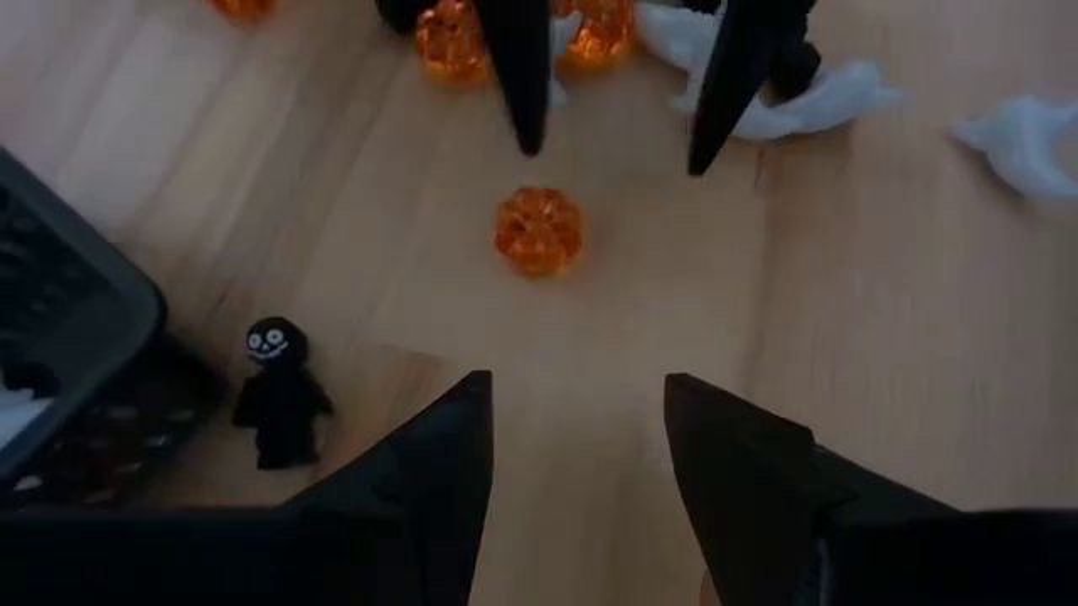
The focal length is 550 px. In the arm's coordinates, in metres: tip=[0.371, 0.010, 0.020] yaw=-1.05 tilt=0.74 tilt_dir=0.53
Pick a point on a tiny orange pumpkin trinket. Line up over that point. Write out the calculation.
Tiny orange pumpkin trinket: pixel (539, 231)
Spot straight below the gripper: (586, 425)
Gap right in the picture ≈ -0.011 m
Gap up in the picture ≈ 0.048 m
Picture right, in the arm's axes = (cos(yaw), sin(yaw)) = (cos(-1.05), sin(-1.05)) = (0.498, -0.867)
Picture up, in the arm's axes = (-sin(yaw), cos(yaw)) = (0.867, 0.498)
Move = gap right · picture right + gap up · picture up = -0.011 · (0.498, -0.867) + 0.048 · (0.867, 0.498) = (0.036, 0.033) m
New position = tip + move = (0.371, 0.010) + (0.036, 0.033) = (0.407, 0.043) m
Length of the move = √(0.036² + 0.033²) = 0.049 m
Lined up already (within 0.02 m)? 0.049 ≥ 0.02, so no
